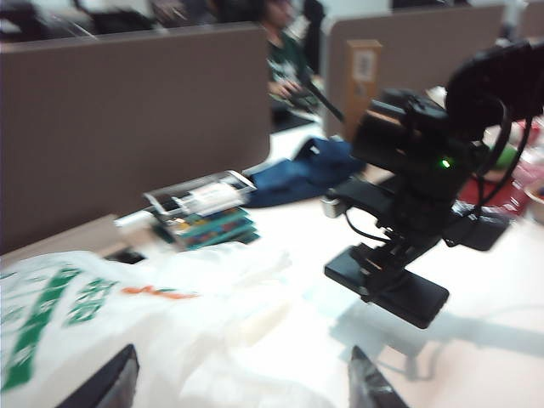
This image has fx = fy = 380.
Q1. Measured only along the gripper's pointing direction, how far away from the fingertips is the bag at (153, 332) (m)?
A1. 0.137

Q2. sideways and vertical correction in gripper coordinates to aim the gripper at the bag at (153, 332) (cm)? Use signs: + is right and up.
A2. -8.4, -13.9

